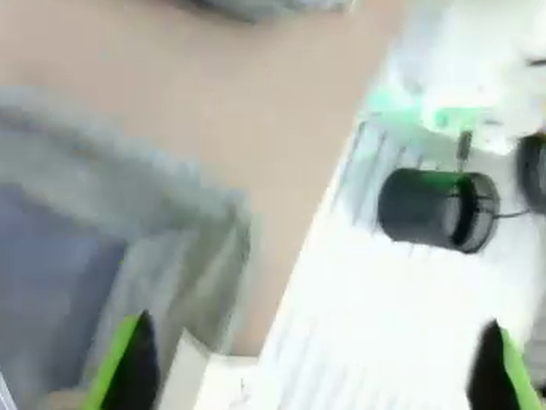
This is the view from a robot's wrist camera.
The estimated depth of the point at (440, 269) from the camera is sixty-seven centimetres.
The estimated depth of the point at (389, 92) from the camera is sixty centimetres.
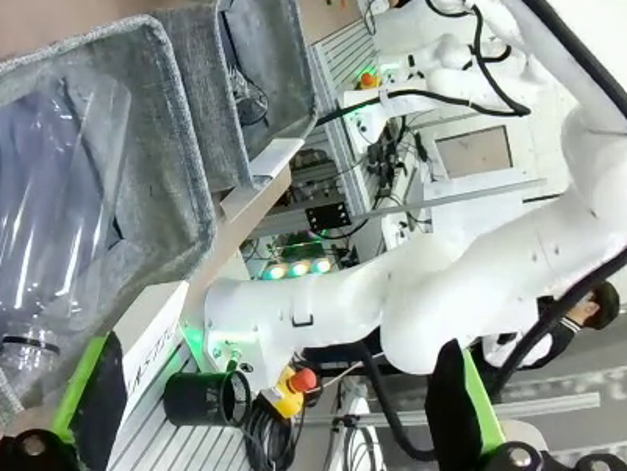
The estimated depth of the point at (10, 393) from the camera is twenty-eight centimetres.
The estimated depth of the point at (422, 265) from the camera is seventy-nine centimetres.
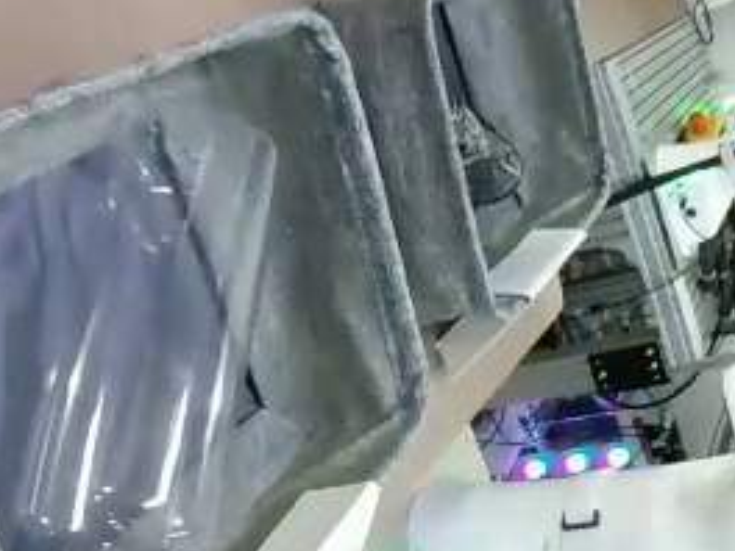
The estimated depth of the point at (354, 454) from the camera is fifty-two centimetres.
The estimated depth of the point at (435, 338) from the camera is seventy-three centimetres.
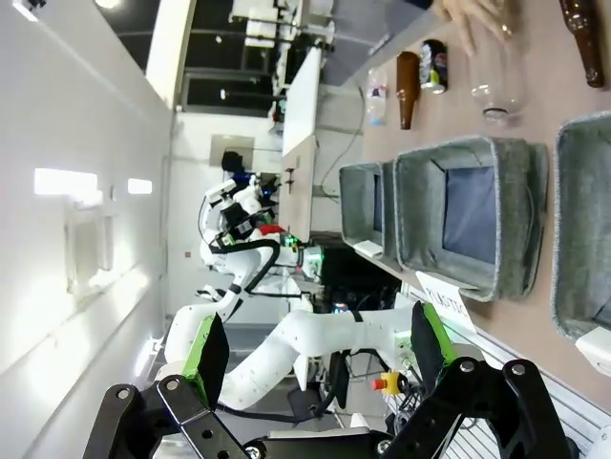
The estimated depth of the point at (178, 253) from the camera is five hundred fifty-five centimetres.
The estimated depth of the point at (62, 162) from the camera is two hundred thirty centimetres.
